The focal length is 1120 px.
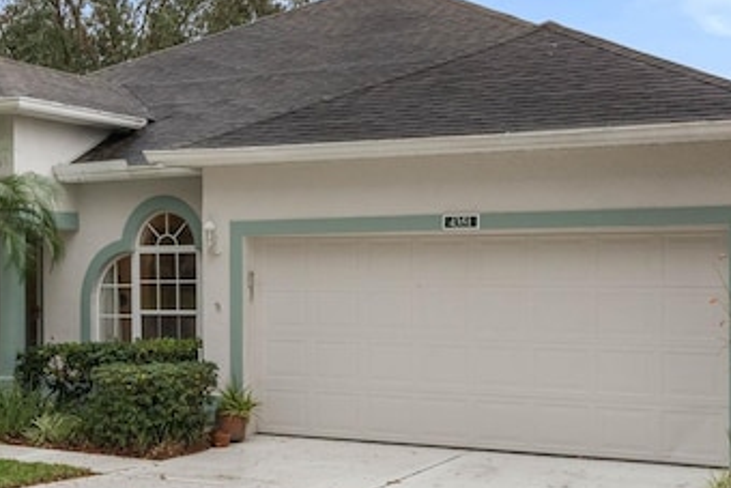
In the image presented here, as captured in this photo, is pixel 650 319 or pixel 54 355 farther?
pixel 54 355

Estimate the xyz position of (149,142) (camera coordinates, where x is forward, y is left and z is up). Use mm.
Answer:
(14701, 2884, 1348)

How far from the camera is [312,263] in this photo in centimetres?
1236

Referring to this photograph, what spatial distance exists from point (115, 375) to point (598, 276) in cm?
502

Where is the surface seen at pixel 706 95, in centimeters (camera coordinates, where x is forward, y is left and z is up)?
(1074, -321, 141)

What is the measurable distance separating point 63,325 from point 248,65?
518 centimetres

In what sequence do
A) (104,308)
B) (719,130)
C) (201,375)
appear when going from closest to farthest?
(719,130)
(201,375)
(104,308)

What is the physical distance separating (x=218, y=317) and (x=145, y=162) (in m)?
2.42

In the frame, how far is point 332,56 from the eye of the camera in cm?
1684

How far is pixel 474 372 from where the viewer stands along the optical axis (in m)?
11.6

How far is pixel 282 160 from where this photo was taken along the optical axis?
11.9 meters

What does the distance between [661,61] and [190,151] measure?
5.13 m

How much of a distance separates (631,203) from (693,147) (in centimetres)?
76

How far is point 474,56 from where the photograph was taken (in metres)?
13.2

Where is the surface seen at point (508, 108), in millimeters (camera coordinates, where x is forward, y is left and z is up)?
(11508, -1457, 1390)

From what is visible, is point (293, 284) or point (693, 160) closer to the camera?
point (693, 160)

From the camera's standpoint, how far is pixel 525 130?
10.9 metres

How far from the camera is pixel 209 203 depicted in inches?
500

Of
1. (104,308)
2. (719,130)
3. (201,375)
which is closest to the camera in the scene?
(719,130)

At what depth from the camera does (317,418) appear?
12.4 meters

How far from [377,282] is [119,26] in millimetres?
24214

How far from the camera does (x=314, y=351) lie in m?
12.3

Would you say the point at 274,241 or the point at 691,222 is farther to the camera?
the point at 274,241
